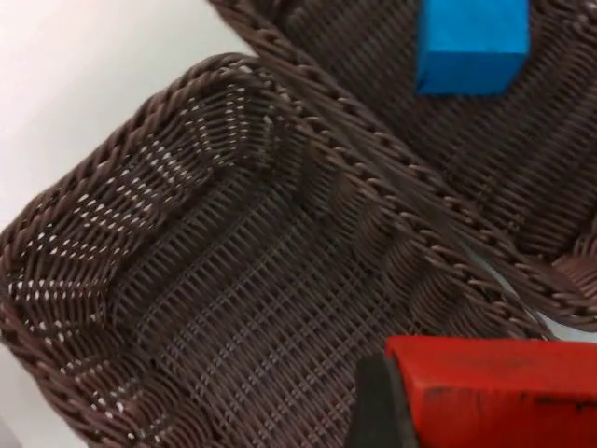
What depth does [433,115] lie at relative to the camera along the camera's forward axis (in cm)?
33.5

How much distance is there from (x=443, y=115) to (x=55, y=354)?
24.8 centimetres

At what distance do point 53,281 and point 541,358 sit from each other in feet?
0.877

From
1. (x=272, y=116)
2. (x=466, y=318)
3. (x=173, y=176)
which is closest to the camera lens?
(x=466, y=318)

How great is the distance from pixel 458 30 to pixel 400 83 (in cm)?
5.7

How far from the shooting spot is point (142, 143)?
295 millimetres

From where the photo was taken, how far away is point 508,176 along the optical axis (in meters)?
0.328

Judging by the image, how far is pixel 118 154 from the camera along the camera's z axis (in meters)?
0.290

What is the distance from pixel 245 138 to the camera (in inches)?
12.81

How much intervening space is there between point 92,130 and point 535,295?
0.270 meters

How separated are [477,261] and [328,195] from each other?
0.086 metres

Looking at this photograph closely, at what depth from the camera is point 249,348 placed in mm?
320

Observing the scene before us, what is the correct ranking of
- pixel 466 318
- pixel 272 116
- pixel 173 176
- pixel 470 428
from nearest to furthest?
1. pixel 470 428
2. pixel 466 318
3. pixel 272 116
4. pixel 173 176

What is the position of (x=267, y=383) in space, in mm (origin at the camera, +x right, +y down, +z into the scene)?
(-17, 79, 315)

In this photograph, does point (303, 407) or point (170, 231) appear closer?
point (303, 407)

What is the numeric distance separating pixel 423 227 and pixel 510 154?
91 millimetres

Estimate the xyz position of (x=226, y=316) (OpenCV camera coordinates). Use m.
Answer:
(-0.041, 0.044, 0.324)

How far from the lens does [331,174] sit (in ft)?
0.979

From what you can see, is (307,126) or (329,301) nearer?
(307,126)

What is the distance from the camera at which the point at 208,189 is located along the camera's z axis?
33.9 cm

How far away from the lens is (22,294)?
0.949 ft

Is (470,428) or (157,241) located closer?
(470,428)

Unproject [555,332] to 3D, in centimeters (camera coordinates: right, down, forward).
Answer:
(14.7, 5.3, 32.8)
